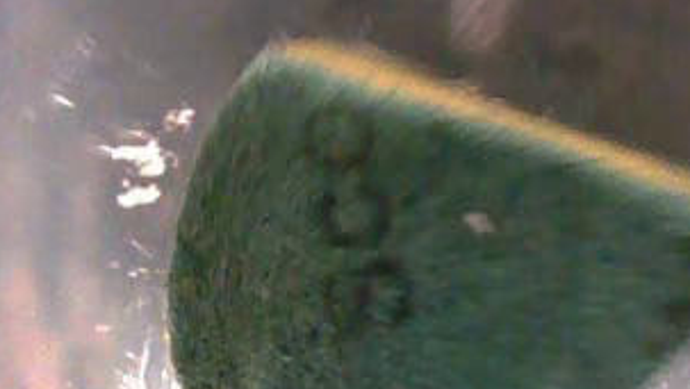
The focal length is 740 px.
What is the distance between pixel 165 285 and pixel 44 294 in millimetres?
18

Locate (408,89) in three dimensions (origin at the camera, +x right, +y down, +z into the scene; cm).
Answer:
(0.9, -1.4, 10.2)

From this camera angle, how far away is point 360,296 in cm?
10.2

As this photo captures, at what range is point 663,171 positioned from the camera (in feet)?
0.332

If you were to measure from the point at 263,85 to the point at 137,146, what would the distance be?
0.80 inches

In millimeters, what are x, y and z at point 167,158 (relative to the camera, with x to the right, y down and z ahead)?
(-25, -5, 110)

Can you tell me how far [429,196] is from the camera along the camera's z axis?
0.329ft

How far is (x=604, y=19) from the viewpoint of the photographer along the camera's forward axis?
99 millimetres

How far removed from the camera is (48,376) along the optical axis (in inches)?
4.68

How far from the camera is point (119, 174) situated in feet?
0.365

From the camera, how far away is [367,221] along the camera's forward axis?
102 mm

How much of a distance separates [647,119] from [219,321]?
0.068m

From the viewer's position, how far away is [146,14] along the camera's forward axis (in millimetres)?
106

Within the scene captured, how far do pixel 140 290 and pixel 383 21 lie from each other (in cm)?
5.3
